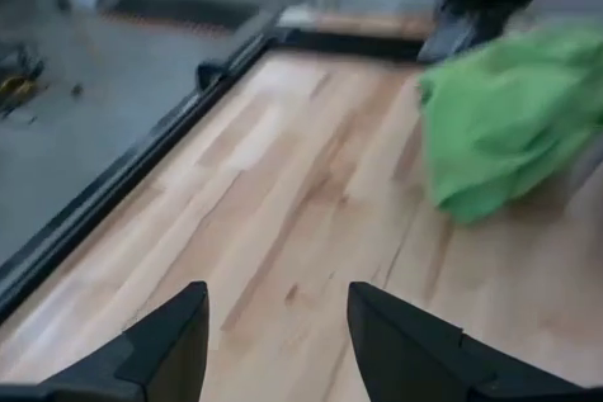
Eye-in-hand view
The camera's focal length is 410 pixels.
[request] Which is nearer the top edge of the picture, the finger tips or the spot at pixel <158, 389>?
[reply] the finger tips
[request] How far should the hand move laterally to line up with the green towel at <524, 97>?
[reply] 24.7 cm right
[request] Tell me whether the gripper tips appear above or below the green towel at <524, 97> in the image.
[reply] below
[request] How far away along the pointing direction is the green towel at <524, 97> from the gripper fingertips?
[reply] about 29.4 cm
